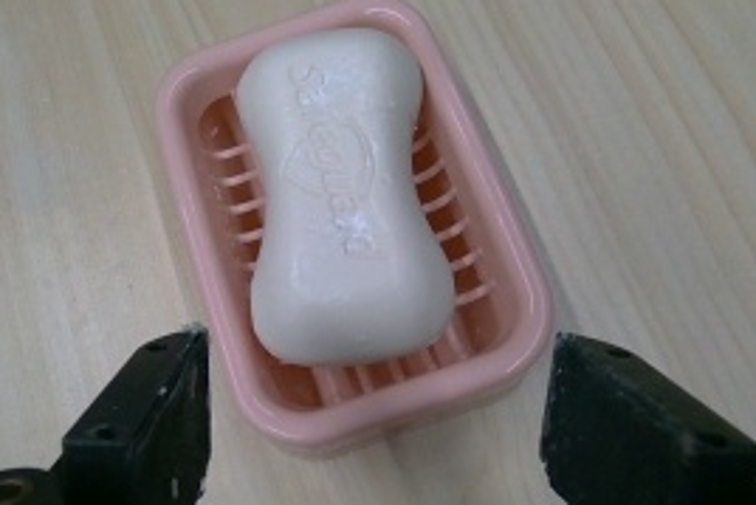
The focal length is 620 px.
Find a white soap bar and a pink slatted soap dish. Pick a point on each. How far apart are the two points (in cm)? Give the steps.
White soap bar: at (345, 201), depth ≈ 14.5 cm
Pink slatted soap dish: at (509, 297), depth ≈ 15.8 cm
Gap in the image plane ≈ 4.8 cm
Depth gap = 15.8 − 14.5 = 1.3 cm
Straight-line distance = √(gap in the image plane² + depth gap²) = √(4.8² + 1.3²) = 5.0 cm
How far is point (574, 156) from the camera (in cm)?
19.5
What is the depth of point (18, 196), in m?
0.216
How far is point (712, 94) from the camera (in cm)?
19.5
